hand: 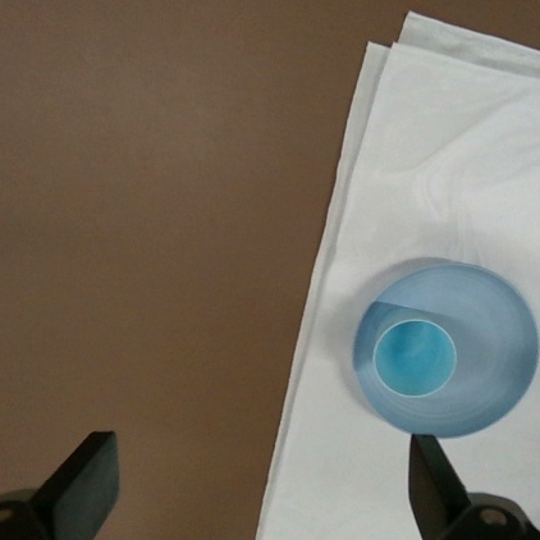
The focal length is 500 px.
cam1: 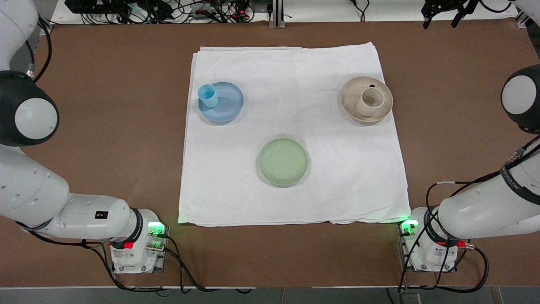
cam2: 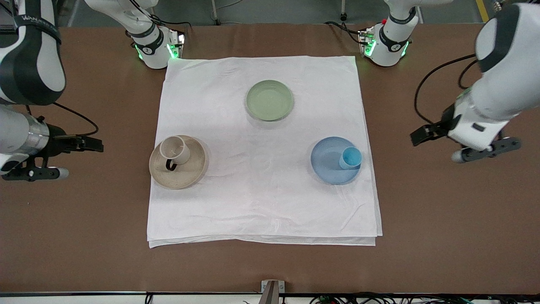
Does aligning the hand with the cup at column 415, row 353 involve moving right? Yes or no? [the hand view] Yes
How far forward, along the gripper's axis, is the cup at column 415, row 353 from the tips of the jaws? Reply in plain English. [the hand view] Looks like 14.9 inches.
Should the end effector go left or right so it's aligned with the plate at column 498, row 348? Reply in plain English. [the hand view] Right for the plate at column 498, row 348.
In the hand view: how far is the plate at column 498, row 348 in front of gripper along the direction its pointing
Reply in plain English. Around 14.7 inches forward.
